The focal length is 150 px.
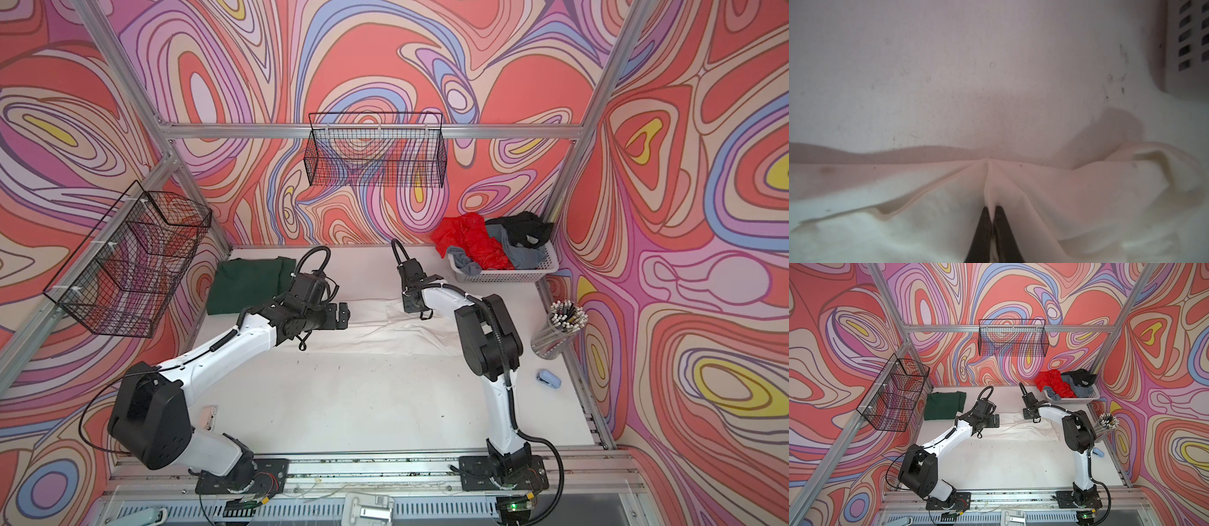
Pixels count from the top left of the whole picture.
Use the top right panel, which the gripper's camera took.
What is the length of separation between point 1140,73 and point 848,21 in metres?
0.228

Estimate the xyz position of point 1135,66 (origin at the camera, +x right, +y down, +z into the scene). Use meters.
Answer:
(0.122, -0.051, 0.124)

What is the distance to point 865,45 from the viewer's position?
102mm

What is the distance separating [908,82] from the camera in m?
0.104

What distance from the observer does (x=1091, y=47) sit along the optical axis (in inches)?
4.77

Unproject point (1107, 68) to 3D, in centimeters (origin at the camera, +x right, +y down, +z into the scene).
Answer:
(9.6, -4.8, 12.2)

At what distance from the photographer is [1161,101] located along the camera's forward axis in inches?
4.94

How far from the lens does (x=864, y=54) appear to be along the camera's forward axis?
102mm

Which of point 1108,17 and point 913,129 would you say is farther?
point 1108,17

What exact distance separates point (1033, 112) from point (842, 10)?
0.497 ft

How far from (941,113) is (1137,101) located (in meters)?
0.160

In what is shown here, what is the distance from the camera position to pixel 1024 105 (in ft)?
0.372

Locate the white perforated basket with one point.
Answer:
[1186,45]

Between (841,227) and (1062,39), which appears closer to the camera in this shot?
(841,227)

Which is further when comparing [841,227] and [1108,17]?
[1108,17]

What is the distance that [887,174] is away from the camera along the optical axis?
9.2 cm

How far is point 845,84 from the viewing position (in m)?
0.100

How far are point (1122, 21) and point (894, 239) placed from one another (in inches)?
9.04
